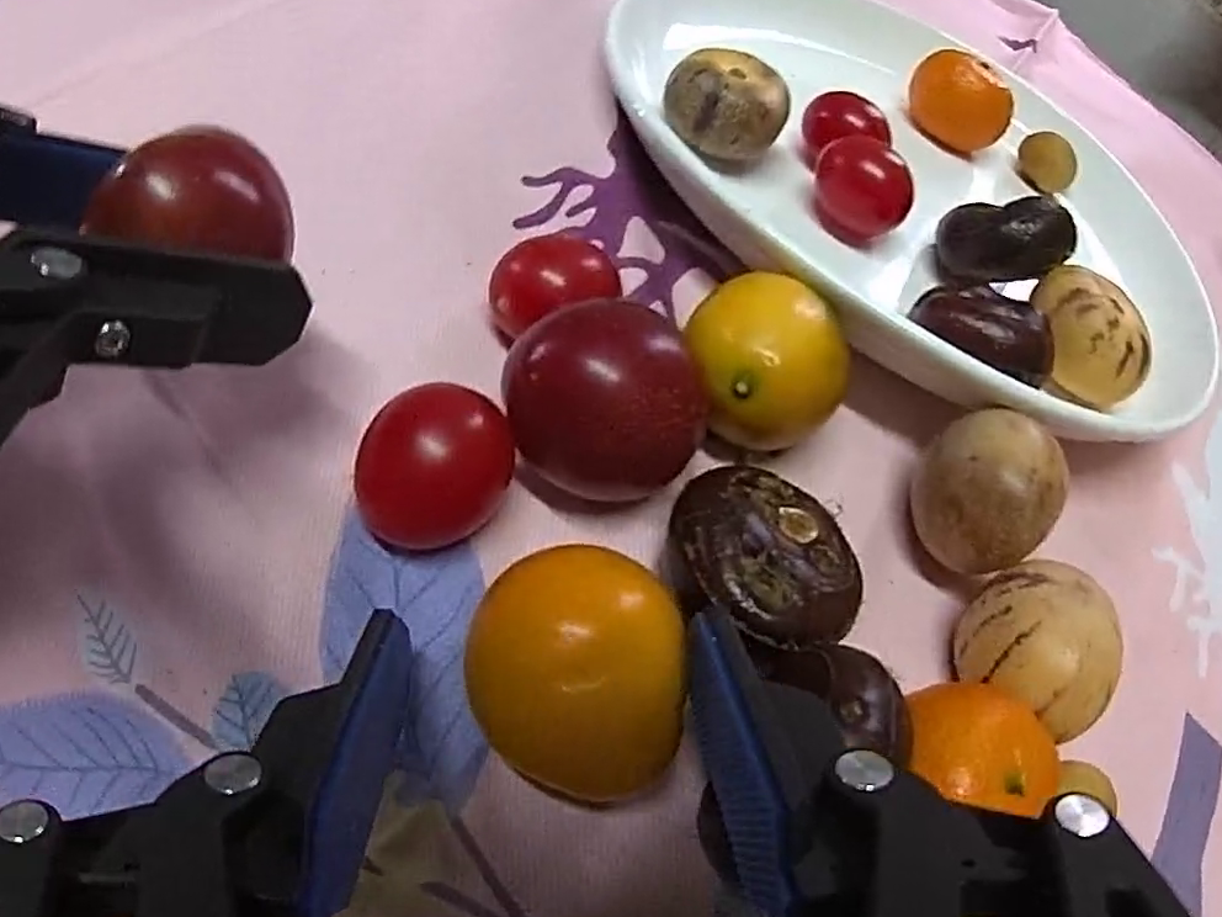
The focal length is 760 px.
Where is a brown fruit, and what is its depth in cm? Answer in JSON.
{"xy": [989, 491], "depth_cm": 14.3}
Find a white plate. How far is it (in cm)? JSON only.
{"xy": [818, 35], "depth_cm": 29.4}
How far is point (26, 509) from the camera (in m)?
0.134
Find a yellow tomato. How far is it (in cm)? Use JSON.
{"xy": [572, 641], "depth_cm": 11.0}
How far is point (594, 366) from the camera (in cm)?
13.8
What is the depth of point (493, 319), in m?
0.184
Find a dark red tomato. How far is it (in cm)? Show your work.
Position in the image: (435, 457)
Endpoints: (434, 383), (434, 549)
Size in the image = 549 − 383 = 166 px
Actual size ≈ 3.1 cm
Depth = focal length × actual size ÷ size in the image = 760 × 3.1 ÷ 166 = 14.2 cm
